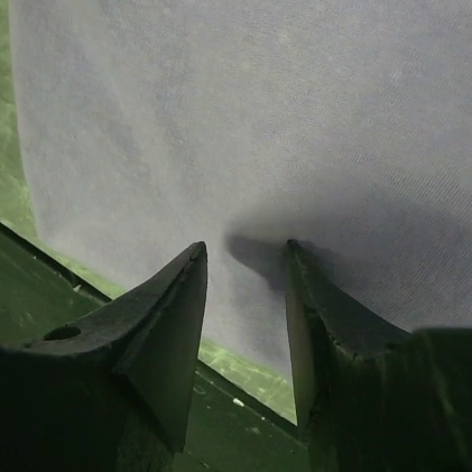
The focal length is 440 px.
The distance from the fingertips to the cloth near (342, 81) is 0.065 metres.
